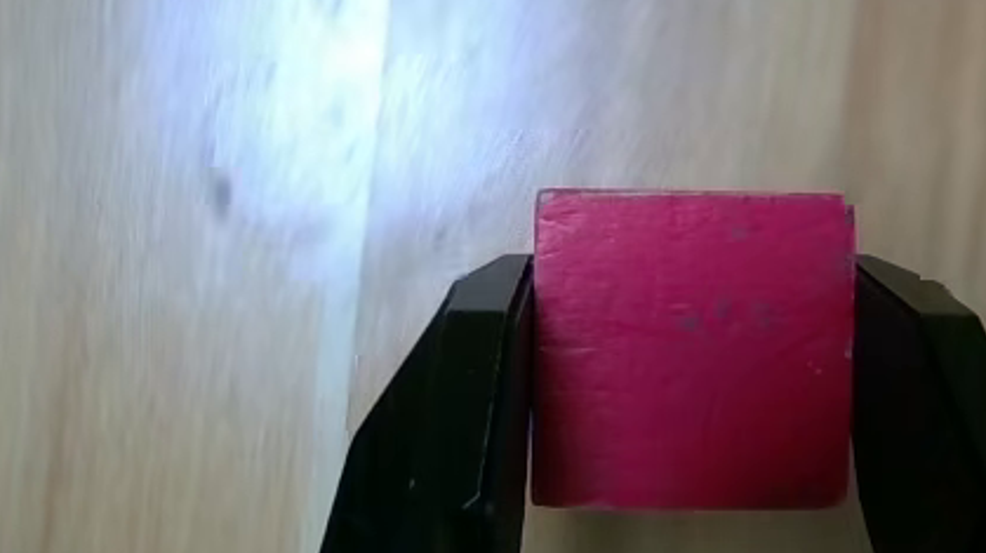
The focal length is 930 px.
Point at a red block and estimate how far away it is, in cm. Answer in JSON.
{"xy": [695, 311], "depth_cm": 11.8}
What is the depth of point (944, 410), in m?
0.09
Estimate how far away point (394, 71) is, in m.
0.16
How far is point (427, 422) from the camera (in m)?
0.09
